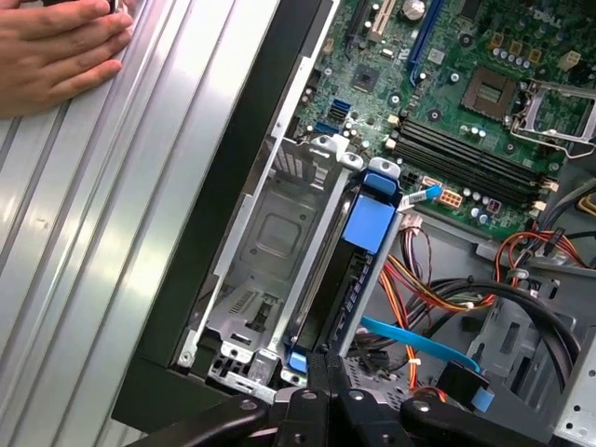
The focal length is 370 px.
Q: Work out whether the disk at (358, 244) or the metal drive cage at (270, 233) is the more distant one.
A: The metal drive cage.
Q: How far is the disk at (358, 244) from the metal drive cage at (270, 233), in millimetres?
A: Approximately 165 millimetres.
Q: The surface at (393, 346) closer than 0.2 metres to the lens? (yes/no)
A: No.
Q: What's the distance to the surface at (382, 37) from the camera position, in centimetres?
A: Approximately 33.3 centimetres.
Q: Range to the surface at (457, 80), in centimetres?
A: Approximately 33.3 centimetres.
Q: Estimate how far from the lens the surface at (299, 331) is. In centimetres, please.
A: Approximately 20.2 centimetres.
